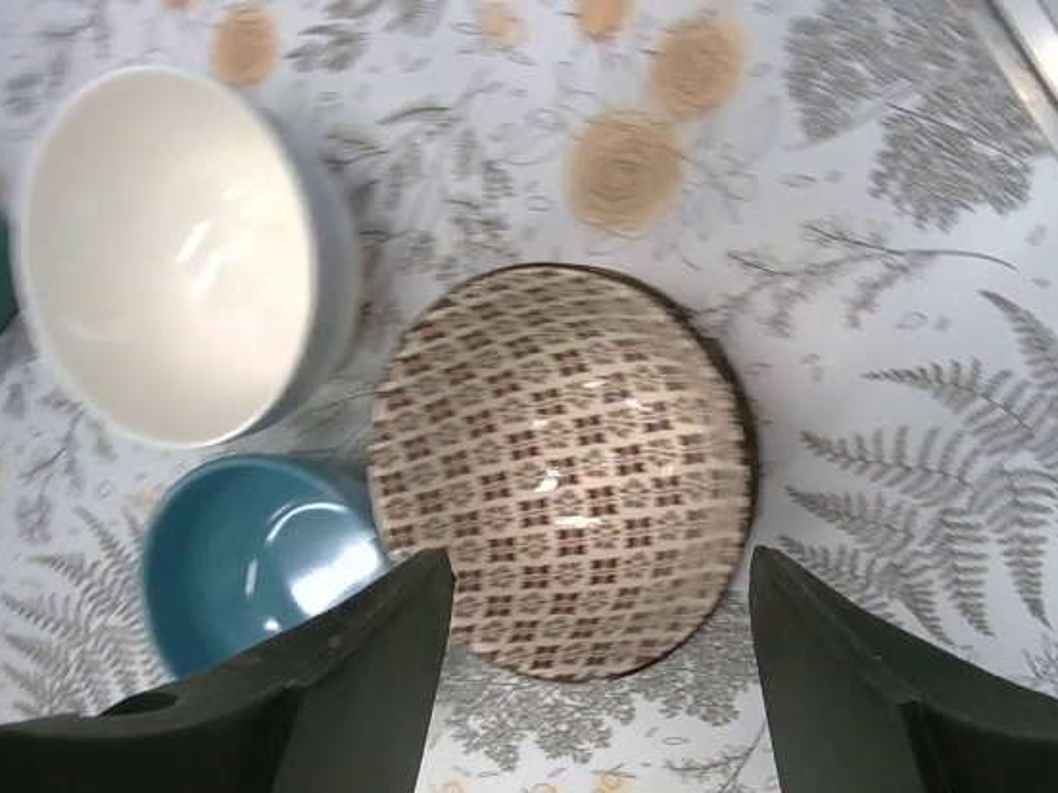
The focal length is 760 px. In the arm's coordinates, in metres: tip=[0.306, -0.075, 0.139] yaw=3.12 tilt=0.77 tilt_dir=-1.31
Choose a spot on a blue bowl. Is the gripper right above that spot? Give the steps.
Blue bowl: at (262, 542)
Spot straight below the gripper: (683, 487)
Offset right in the image ≈ -0.178 m
Offset up in the image ≈ -0.033 m
Image right, in the arm's axes = (cos(yaw), sin(yaw)) = (cos(3.12), sin(3.12)) = (-1.000, 0.022)
Image up, in the arm's axes = (-sin(yaw), cos(yaw)) = (-0.022, -1.000)
Move = offset right * image right + offset up * image up = -0.178 * (-1.000, 0.022) + (-0.033) * (-0.022, -1.000) = (0.179, 0.029) m
Target = tip + move = (0.306, -0.075) + (0.179, 0.029) = (0.485, -0.046) m
Distance to move = sqrt(0.179^2 + 0.029^2) = 0.181 m
Lined up (within 0.02 m)? 0.181 >= 0.02, so no
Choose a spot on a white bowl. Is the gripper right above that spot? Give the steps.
White bowl: at (189, 269)
Spot straight below the gripper: (683, 487)
Offset right in the image ≈ -0.204 m
Offset up in the image ≈ 0.079 m
Image right, in the arm's axes = (cos(yaw), sin(yaw)) = (cos(3.12), sin(3.12)) = (-1.000, 0.022)
Image up, in the arm's axes = (-sin(yaw), cos(yaw)) = (-0.022, -1.000)
Move = offset right * image right + offset up * image up = -0.204 * (-1.000, 0.022) + 0.079 * (-0.022, -1.000) = (0.202, -0.083) m
Target = tip + move = (0.306, -0.075) + (0.202, -0.083) = (0.508, -0.158) m
Distance to move = sqrt(0.202^2 + (-0.083)^2) = 0.218 m
Lined up (within 0.02 m)? 0.218 >= 0.02, so no
